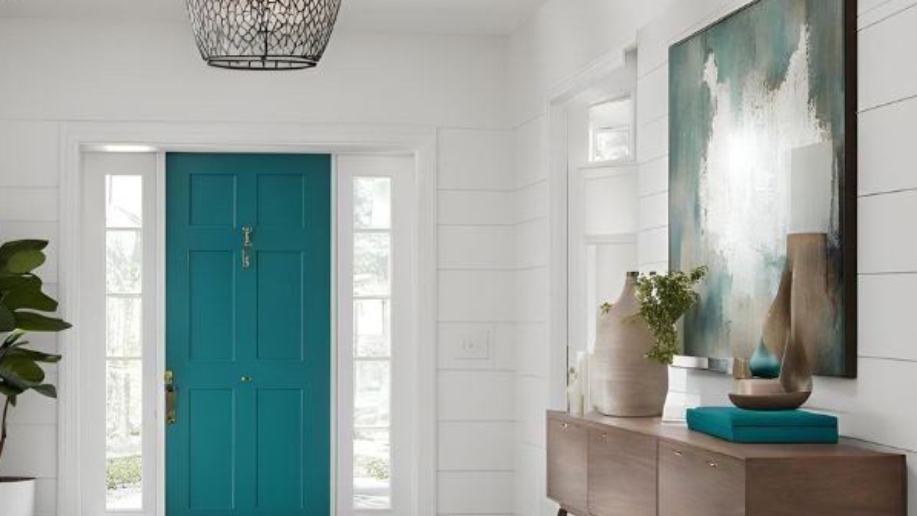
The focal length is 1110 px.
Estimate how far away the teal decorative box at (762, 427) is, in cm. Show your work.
Edges: (685, 422), (838, 429)
Physical size ≈ 38.9 cm
Apparent size = sqrt((838 - 685)^2 + (429 - 422)^2) = 153 px
Depth = focal length * physical size / apparent size = 1110 * 38.9 / 153 = 282.2 cm
